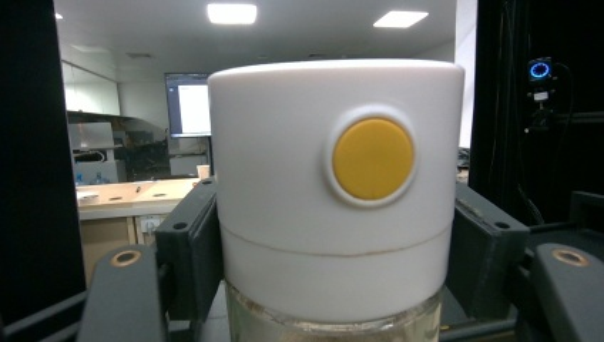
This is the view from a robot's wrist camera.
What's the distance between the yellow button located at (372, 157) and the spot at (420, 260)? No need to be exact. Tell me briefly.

About 3 centimetres.

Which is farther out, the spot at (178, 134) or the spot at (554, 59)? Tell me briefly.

The spot at (178, 134) is further.

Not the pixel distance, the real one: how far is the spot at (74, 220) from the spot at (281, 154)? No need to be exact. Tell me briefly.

It's about 147 centimetres.

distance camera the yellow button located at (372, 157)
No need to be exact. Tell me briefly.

About 5 centimetres from the camera.

